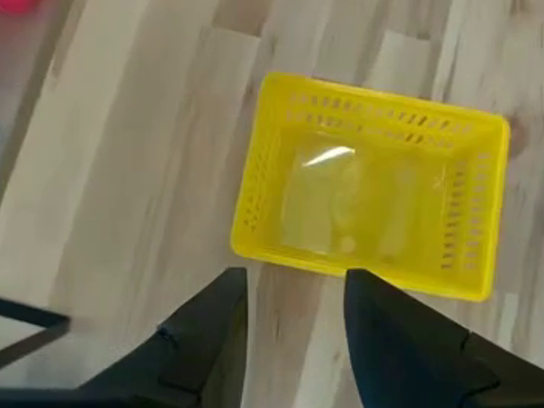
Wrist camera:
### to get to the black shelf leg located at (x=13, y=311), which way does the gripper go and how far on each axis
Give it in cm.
left by 17.8, down by 12.7, forward by 19.5

